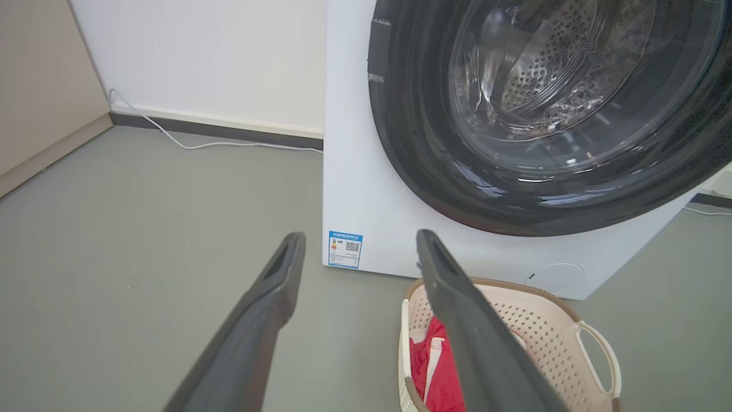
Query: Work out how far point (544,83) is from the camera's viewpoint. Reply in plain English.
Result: Point (544,83) sits about 396mm away.
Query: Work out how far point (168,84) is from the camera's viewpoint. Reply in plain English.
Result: Point (168,84) sits about 1230mm away.
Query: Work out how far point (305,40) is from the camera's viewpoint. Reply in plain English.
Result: Point (305,40) sits about 1059mm away.
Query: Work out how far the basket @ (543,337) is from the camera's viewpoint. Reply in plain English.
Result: The basket @ (543,337) sits about 526mm away.
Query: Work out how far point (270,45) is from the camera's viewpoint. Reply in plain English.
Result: Point (270,45) sits about 1086mm away.
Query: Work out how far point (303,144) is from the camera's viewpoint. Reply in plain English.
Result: Point (303,144) sits about 1314mm away.
